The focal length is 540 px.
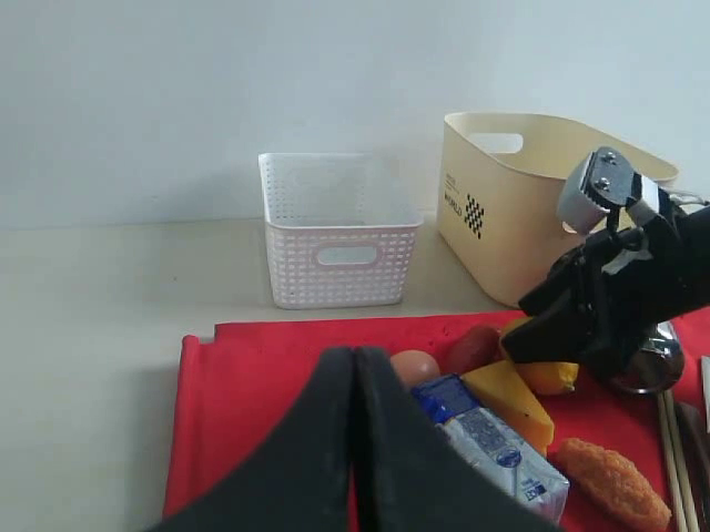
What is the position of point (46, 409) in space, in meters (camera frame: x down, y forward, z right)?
(0.118, 0.387, -0.215)

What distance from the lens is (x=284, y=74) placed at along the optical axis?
0.62 metres

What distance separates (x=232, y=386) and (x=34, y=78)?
39.0cm

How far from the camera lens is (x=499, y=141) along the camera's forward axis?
2.369 ft

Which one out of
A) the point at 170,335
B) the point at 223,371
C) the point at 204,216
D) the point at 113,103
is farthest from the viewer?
the point at 204,216

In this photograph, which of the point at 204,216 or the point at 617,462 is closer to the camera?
the point at 617,462

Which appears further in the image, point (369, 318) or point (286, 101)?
point (286, 101)

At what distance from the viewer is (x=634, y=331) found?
13.41 inches

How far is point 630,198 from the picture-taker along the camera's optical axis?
0.34 m

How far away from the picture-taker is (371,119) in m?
0.68

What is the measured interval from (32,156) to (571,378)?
57.0cm

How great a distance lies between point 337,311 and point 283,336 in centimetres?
7.3

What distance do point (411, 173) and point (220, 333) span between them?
37.1cm

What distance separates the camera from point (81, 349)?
446 millimetres

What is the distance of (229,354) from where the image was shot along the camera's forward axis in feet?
1.41

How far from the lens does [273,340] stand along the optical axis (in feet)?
1.49

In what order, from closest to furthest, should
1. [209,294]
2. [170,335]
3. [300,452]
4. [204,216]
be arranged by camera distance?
[300,452], [170,335], [209,294], [204,216]

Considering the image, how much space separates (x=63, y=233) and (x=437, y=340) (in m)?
0.44

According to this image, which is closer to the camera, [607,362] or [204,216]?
[607,362]

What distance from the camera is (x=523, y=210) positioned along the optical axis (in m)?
0.49

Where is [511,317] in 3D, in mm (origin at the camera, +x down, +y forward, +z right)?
(71, 509, 148)

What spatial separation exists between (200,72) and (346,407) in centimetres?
57.3

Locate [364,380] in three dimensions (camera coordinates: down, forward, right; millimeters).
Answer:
(25, 99, 2)
